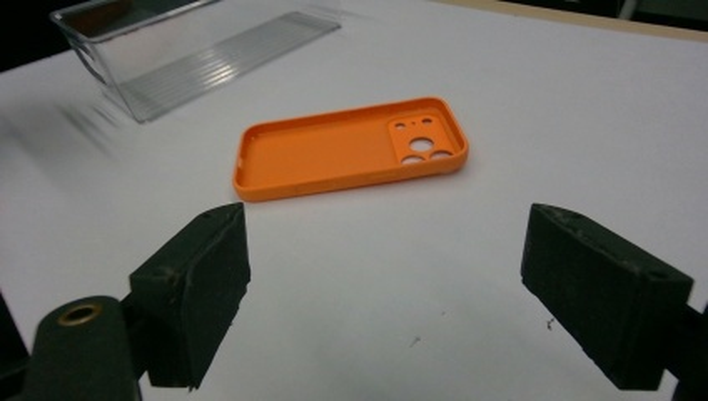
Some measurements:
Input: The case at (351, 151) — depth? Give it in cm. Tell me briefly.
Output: Maybe 25.8 centimeters.
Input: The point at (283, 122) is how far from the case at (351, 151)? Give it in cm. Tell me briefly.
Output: Around 6.1 centimeters, point to point.
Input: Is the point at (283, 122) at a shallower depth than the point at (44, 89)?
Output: yes
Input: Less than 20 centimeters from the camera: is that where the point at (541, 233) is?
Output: yes
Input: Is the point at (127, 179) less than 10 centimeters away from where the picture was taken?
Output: no
